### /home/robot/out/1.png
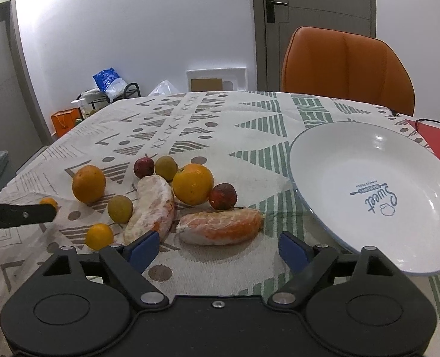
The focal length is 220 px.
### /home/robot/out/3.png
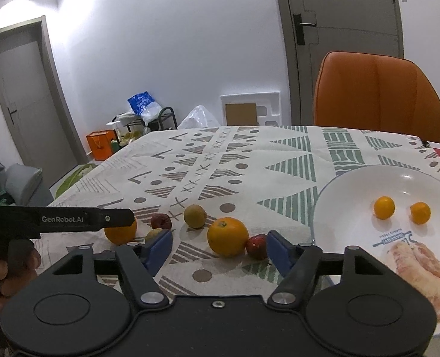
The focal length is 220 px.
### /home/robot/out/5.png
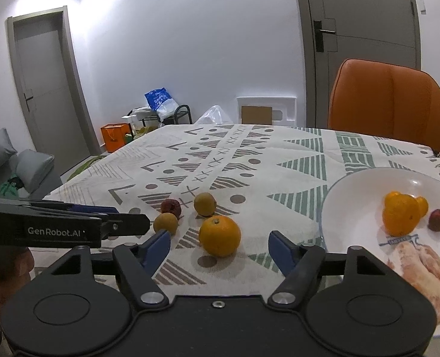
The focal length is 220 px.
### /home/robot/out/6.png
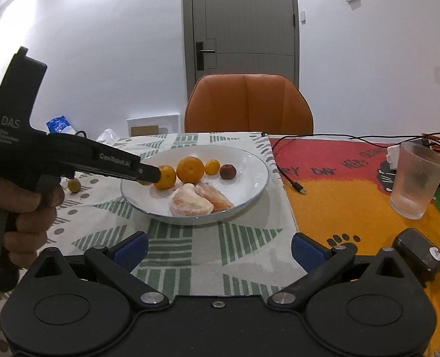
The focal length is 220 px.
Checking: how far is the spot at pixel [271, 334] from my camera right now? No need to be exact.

4 cm.

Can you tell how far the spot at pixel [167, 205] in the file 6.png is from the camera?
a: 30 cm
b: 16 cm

a

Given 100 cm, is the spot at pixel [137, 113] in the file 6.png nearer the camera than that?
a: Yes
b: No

b

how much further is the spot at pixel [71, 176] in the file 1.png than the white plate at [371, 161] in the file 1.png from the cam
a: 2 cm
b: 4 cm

b

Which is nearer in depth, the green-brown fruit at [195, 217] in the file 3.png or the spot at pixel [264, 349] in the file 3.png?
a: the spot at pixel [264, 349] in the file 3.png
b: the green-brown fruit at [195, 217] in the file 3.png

a

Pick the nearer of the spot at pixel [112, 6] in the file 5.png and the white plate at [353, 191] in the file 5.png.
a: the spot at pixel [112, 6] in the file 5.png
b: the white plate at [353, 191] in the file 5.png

b

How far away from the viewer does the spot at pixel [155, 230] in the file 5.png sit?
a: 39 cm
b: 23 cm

b

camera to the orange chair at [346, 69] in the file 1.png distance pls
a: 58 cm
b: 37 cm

a

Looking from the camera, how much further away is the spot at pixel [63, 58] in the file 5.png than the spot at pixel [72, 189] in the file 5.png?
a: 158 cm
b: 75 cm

a

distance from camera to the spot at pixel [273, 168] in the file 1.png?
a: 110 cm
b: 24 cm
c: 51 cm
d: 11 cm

b

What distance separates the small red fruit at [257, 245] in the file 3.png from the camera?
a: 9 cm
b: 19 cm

b

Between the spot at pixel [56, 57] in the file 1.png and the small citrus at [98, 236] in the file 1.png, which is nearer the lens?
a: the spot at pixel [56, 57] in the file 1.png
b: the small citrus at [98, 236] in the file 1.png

b

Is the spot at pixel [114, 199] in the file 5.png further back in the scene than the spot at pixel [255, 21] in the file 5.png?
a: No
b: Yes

a

